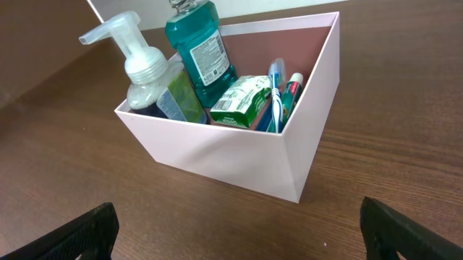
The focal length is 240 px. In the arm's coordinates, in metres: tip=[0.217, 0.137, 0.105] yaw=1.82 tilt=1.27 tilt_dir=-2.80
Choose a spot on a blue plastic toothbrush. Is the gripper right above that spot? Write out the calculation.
Blue plastic toothbrush: at (277, 71)
Going straight down, the gripper lands: below the image
Error right in the image ≈ 0.040 m
Error up in the image ≈ 0.233 m
Image right, in the arm's axes = (cos(yaw), sin(yaw)) = (cos(1.82), sin(1.82)) = (-0.247, 0.969)
Image up, in the arm's axes = (-sin(yaw), cos(yaw)) = (-0.969, -0.247)
Move = error right × image right + error up × image up = 0.040 × (-0.247, 0.969) + 0.233 × (-0.969, -0.247) = (-0.236, -0.019) m
New position = tip + move = (0.217, 0.137) + (-0.236, -0.019) = (-0.019, 0.118) m
Length of the move = √((-0.236)² + (-0.019)²) = 0.237 m
Lined up (within 0.02 m)? 0.237 ≥ 0.02, so no
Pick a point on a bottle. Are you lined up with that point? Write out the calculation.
Bottle: at (192, 26)
Going straight down, the gripper lands: below the image
Error right in the image ≈ -0.049 m
Error up in the image ≈ 0.249 m
Image right, in the arm's axes = (cos(yaw), sin(yaw)) = (cos(1.82), sin(1.82)) = (-0.247, 0.969)
Image up, in the arm's axes = (-sin(yaw), cos(yaw)) = (-0.969, -0.247)
Move = error right × image right + error up × image up = -0.049 × (-0.247, 0.969) + 0.249 × (-0.969, -0.247) = (-0.229, -0.109) m
New position = tip + move = (0.217, 0.137) + (-0.229, -0.109) = (-0.012, 0.028) m
Length of the move = √((-0.229)² + (-0.109)²) = 0.254 m
Lined up (within 0.02 m)? 0.254 ≥ 0.02, so no
